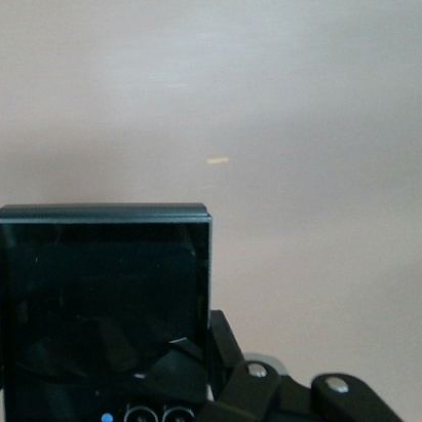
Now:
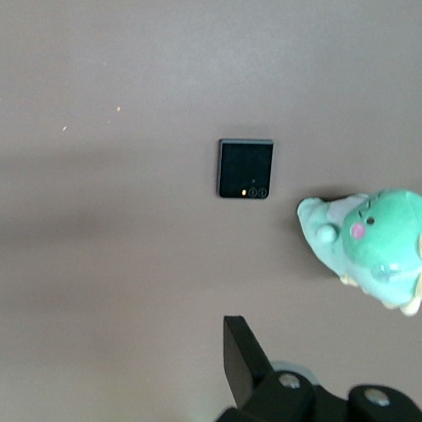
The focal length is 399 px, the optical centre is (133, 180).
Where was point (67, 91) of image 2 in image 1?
[98, 158]
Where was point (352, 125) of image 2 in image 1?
out of view
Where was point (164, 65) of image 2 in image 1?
[269, 67]
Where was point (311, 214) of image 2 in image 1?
out of view
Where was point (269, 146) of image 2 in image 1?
out of view
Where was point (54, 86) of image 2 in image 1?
[73, 154]
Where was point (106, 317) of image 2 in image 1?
out of view
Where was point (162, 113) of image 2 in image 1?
[281, 155]
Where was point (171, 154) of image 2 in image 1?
[309, 223]
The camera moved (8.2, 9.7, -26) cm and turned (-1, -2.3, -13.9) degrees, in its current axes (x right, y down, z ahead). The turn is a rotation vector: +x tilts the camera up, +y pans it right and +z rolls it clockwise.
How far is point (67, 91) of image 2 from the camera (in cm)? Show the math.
In image 1: (98, 158)
Lens distortion: small
With the camera's turn undone = (98, 158) rotated by (1, 2.3, 13.9) degrees = (121, 145)
Disparity in x = 121 - 67 = 54 px
Pixels from centre = 121 - 133 = -12 px
Depth = (focal length * move right - pixels from centre * move ahead) / disparity = (399 * 8.2 - (-12) * (-26)) / 54 = (3271.8 - 312) / 54 = 2959.8 / 54 = 54.8 cm
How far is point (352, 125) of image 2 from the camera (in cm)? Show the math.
In image 1: out of view, so can't triangulate
Depth ≈ 54.1 cm
